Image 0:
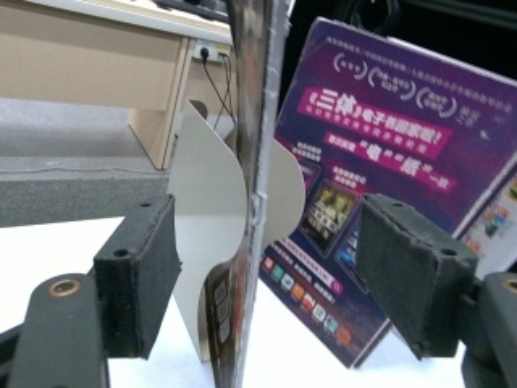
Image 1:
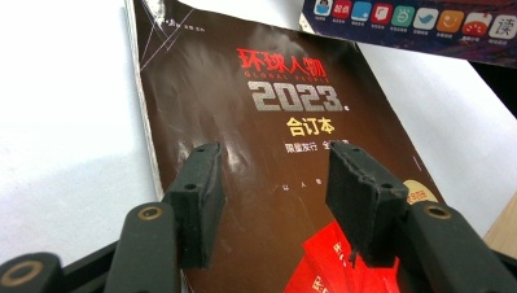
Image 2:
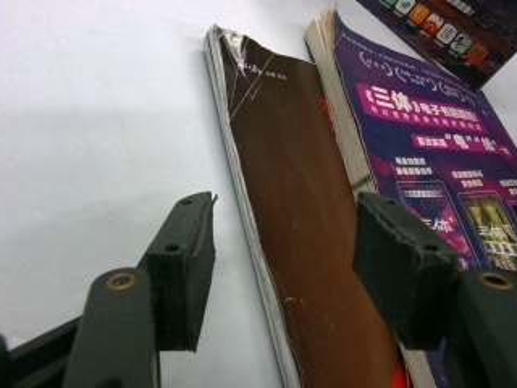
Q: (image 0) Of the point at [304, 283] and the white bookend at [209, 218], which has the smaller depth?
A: white bookend at [209, 218]
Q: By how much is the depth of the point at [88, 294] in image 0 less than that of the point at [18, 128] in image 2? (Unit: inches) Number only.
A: 2.5
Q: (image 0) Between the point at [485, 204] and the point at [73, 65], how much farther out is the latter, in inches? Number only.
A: 40.8
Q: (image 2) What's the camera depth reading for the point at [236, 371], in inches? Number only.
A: 4.7
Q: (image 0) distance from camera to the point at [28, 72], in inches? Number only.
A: 48.1
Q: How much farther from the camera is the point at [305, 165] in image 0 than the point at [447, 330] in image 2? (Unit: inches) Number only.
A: 10.6
